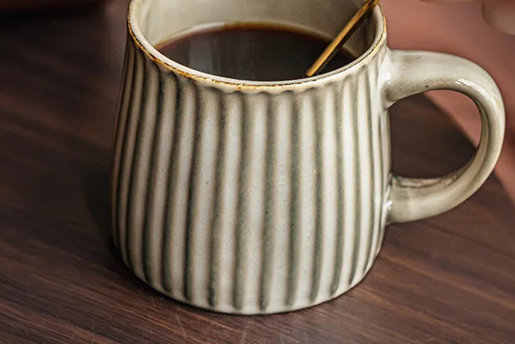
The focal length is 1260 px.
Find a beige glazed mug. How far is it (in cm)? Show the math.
Location: (272, 143)
Endpoints: (115, 234), (448, 55)
Apparent size = √((448 − 115)² + (234 − 55)²) = 378 px
Actual size ≈ 11.8 cm
Depth = focal length × actual size ÷ apparent size = 1260 × 11.8 ÷ 378 = 39.3 cm
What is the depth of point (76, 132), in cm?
48.3
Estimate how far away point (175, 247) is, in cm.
39.3
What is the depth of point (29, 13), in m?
0.551
